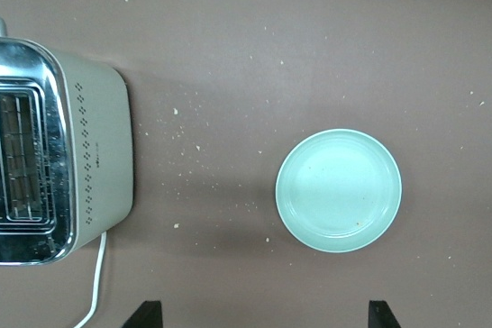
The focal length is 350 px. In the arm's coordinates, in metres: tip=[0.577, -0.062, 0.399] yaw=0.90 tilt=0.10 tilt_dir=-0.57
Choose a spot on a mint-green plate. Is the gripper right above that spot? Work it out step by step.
Mint-green plate: at (338, 185)
Spot straight below the gripper: (279, 167)
Offset right in the picture ≈ 0.094 m
Offset up in the picture ≈ -0.030 m
Picture right, in the arm's axes = (cos(yaw), sin(yaw)) = (cos(0.90), sin(0.90)) = (0.622, 0.783)
Picture up, in the arm's axes = (-sin(yaw), cos(yaw)) = (-0.783, 0.622)
Move = offset right × picture right + offset up × picture up = 0.094 × (0.622, 0.783) + (-0.030) × (-0.783, 0.622) = (0.082, 0.055) m
New position = tip + move = (0.577, -0.062) + (0.082, 0.055) = (0.659, -0.007) m
Length of the move = √(0.082² + 0.055²) = 0.099 m
Lined up (within 0.02 m)? 0.099 ≥ 0.02, so no
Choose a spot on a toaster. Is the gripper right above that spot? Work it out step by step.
Toaster: at (64, 123)
Spot straight below the gripper: (279, 167)
Offset right in the picture ≈ -0.224 m
Offset up in the picture ≈ 0.081 m
Picture right, in the arm's axes = (cos(yaw), sin(yaw)) = (cos(0.90), sin(0.90)) = (0.622, 0.783)
Picture up, in the arm's axes = (-sin(yaw), cos(yaw)) = (-0.783, 0.622)
Move = offset right × picture right + offset up × picture up = -0.224 × (0.622, 0.783) + 0.081 × (-0.783, 0.622) = (-0.203, -0.125) m
New position = tip + move = (0.577, -0.062) + (-0.203, -0.125) = (0.374, -0.187) m
Length of the move = √((-0.203)² + (-0.125)²) = 0.238 m
Lined up (within 0.02 m)? 0.238 ≥ 0.02, so no
